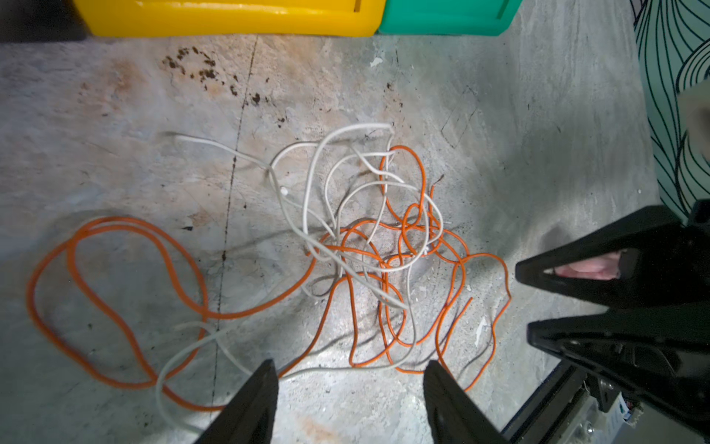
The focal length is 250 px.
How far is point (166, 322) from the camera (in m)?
0.109
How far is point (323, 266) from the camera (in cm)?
14.3
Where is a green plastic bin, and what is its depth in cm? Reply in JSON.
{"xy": [482, 17], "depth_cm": 16.5}
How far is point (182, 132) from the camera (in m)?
0.114
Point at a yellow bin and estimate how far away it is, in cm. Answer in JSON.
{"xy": [112, 17], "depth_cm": 7.9}
